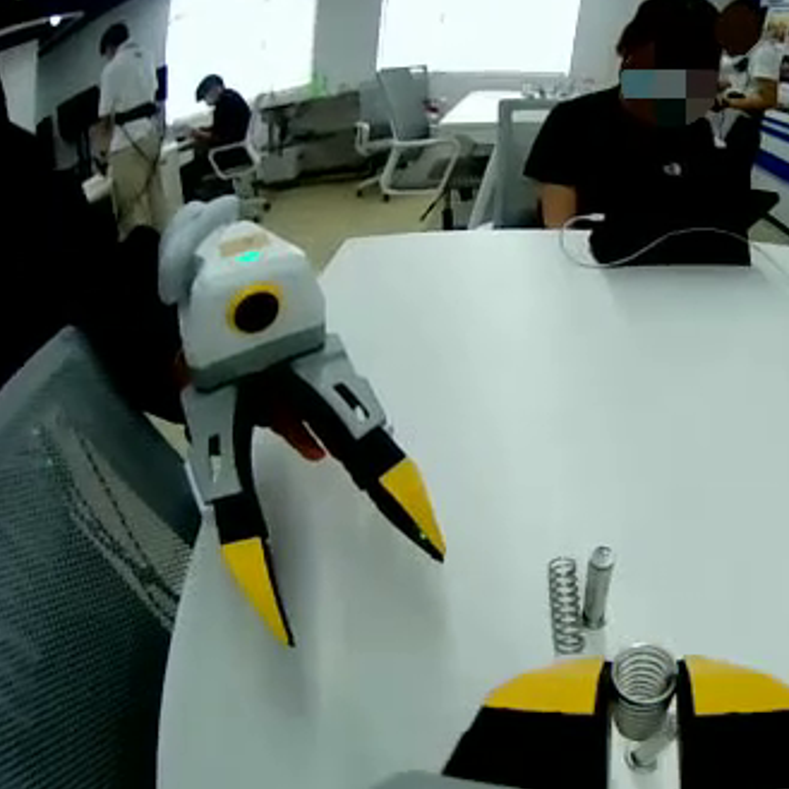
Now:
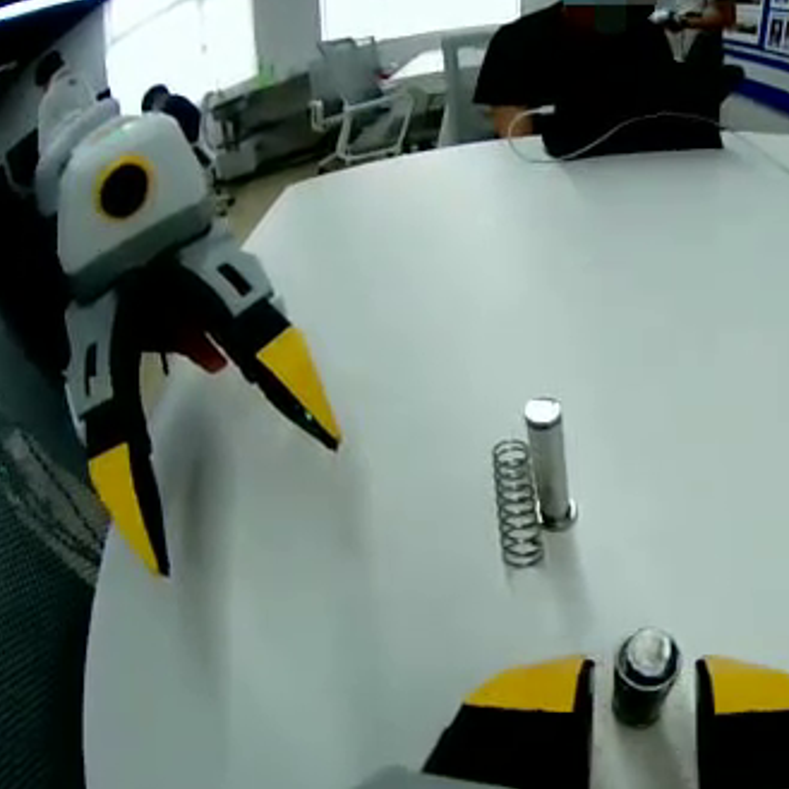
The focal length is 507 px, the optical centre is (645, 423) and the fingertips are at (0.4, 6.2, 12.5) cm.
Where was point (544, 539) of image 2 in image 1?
[585, 635]
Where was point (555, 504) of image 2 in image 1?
[594, 611]
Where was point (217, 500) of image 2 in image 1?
[303, 564]
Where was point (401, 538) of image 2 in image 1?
[472, 622]
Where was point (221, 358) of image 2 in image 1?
[320, 450]
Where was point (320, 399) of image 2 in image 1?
[431, 521]
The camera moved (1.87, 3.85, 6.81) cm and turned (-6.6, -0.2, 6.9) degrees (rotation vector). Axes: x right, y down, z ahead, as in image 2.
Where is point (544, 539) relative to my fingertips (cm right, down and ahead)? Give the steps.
Same point in image 1: (585, 635)
Lens distortion: small
Without the rotation = (585, 635) rotated by (6.6, 0.2, -6.9) degrees = (611, 575)
Parallax in x = 611 − 544 = 67 px
Pixels from centre = 611 − 645 = -34 px
Depth = (focal length × move right − pixels from centre × move ahead) / parallax = (507 × 1.87 − (-34) × 6.81) / 67 = (948.09 − (-231.54)) / 67 = 1179.63 / 67 = 17.6 cm
Right of the camera ≈ -3.6 cm
Down from the camera ≈ 4.2 cm
Offset = (right, down, depth) − fingertips = (-3.6, 4.2, 17.6) − (0.4, 6.2, 12.5) = (-4.0, -2.0, 5.1) cm
Would the fingertips close on that exact spot? no
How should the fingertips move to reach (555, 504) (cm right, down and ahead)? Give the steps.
Same point in image 1: (594, 611)
Lens distortion: small
Without the rotation = (594, 611) rotated by (6.6, 0.2, -6.9) degrees = (616, 552)
Parallax in x = 616 − 555 = 61 px
Pixels from centre = 616 − 645 = -29 px
Depth = (focal length × move right − pixels from centre × move ahead) / parallax = (507 × 1.87 − (-29) × 6.81) / 61 = (948.09 − (-197.49)) / 61 = 1145.58 / 61 = 18.8 cm
Right of the camera = (x − centre x) × depth / focal length = (555 − 645) × 18.8 / 507 = -3.3 cm
Down from the camera = (y − centre y) × depth / focal length = (504 − 423) × 18.8 / 507 = 3.0 cm
Offset = (right, down, depth) − fingertips = (-3.3, 3.0, 18.8) − (0.4, 6.2, 12.5) = (-3.7, -3.2, 6.3) cm
Would the fingertips close on that exact spot? no
